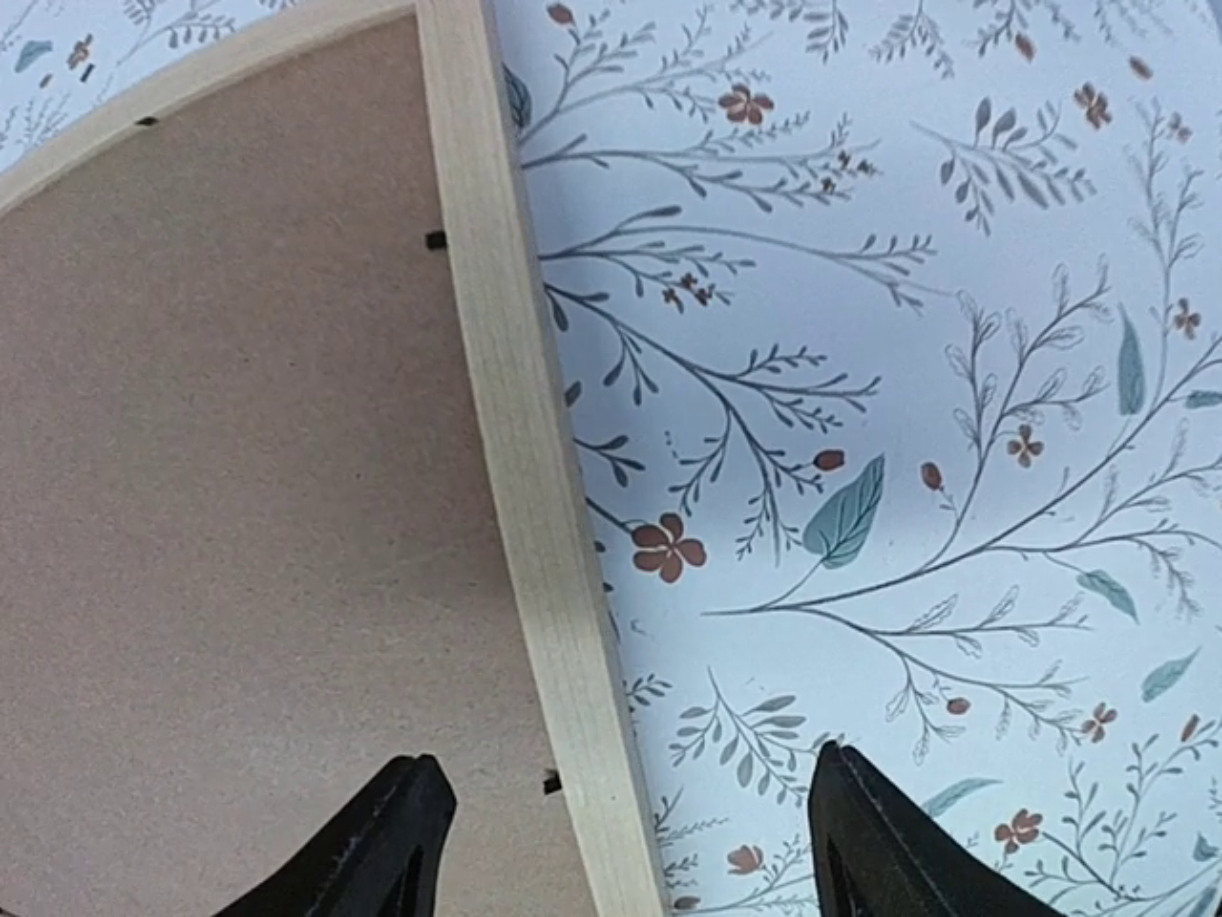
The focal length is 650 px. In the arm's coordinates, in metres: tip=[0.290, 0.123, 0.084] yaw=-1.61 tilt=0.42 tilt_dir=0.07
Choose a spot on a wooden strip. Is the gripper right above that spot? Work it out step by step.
Wooden strip: at (499, 285)
Spot straight below the gripper: (636, 643)
Gap right in the image ≈ -0.031 m
Gap up in the image ≈ 0.093 m
Image right, in the arm's axes = (cos(yaw), sin(yaw)) = (cos(-1.61), sin(-1.61)) = (-0.039, -0.999)
Image up, in the arm's axes = (-sin(yaw), cos(yaw)) = (0.999, -0.039)
Move = gap right × image right + gap up × image up = -0.031 × (-0.039, -0.999) + 0.093 × (0.999, -0.039) = (0.094, 0.027) m
New position = tip + move = (0.290, 0.123) + (0.094, 0.027) = (0.384, 0.150) m
Distance to move = √(0.094² + 0.027²) = 0.098 m
Lined up (within 0.02 m)? 0.098 ≥ 0.02, so no
